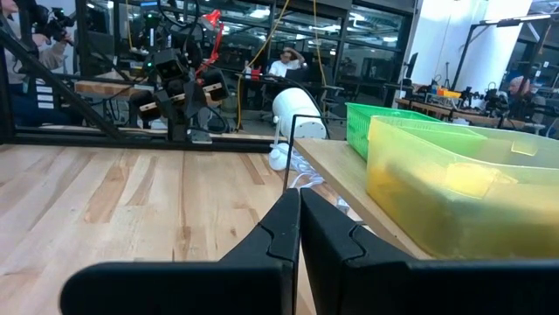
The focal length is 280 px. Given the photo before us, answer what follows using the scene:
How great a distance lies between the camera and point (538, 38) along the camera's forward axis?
327.7 cm

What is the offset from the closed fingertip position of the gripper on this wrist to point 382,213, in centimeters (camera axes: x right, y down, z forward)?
(7.3, 2.6, 12.0)

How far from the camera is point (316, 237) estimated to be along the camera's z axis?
81 mm

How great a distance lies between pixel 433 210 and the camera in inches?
7.33

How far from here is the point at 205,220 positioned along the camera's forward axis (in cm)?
44.4

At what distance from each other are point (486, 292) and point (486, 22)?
15.264 ft

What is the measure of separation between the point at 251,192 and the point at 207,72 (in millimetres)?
254

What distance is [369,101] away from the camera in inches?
165.50

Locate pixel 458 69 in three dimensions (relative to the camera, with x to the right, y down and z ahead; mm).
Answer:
(2402, -1156, 3741)

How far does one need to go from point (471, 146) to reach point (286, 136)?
438mm

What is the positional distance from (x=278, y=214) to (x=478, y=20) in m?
4.663

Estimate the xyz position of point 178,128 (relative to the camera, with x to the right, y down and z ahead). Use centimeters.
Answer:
(-24.8, -7.2, 71.3)

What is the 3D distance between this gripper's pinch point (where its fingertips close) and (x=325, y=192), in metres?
0.502

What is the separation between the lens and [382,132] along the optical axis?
0.838ft

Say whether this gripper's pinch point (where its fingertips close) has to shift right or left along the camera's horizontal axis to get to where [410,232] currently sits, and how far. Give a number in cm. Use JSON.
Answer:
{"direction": "right", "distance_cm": 8.6}

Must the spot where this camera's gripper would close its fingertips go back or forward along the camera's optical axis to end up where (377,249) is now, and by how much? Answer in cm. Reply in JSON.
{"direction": "back", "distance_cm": 4.6}

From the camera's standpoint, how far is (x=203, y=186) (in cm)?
54.8

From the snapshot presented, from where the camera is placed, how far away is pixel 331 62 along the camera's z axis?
3.987 metres

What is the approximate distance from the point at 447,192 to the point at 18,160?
713 millimetres

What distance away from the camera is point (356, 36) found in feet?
13.144

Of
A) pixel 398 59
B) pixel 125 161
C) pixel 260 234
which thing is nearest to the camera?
pixel 260 234

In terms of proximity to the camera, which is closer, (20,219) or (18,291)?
(18,291)

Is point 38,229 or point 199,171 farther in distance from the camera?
point 199,171

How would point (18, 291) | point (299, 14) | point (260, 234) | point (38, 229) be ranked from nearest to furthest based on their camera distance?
1. point (260, 234)
2. point (18, 291)
3. point (38, 229)
4. point (299, 14)

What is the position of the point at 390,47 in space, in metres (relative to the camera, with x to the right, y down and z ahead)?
(1.623, -1.565, 4.068)

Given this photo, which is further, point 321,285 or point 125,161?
point 125,161

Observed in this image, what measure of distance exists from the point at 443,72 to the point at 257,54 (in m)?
2.513
